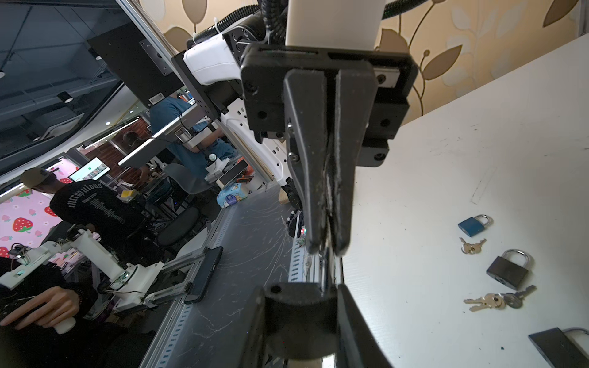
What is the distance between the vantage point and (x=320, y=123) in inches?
3.79

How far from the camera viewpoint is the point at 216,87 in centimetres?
40.7

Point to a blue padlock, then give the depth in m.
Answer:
[473,225], 0.334 m

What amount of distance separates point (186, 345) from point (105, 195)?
7.742 feet

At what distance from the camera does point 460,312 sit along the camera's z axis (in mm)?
276

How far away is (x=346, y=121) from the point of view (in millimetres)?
96

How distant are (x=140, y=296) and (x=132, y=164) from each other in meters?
0.45

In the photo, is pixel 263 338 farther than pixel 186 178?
No

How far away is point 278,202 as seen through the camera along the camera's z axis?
2.406ft

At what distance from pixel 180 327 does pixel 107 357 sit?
36.6 cm

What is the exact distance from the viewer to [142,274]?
782 mm

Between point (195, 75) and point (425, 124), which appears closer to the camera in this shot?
point (195, 75)

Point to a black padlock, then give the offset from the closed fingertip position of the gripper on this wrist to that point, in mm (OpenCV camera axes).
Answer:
(509,269), offset (272, 61, 174)

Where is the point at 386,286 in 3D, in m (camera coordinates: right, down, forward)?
(0.142, 0.171, 0.349)

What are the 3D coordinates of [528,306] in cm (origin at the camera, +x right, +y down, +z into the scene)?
(27.0, 14.3, 24.6)

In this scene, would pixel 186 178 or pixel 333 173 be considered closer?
pixel 333 173

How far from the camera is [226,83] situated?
1.370 feet

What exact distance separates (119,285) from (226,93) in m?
0.79

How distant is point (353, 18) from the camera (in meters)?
0.10
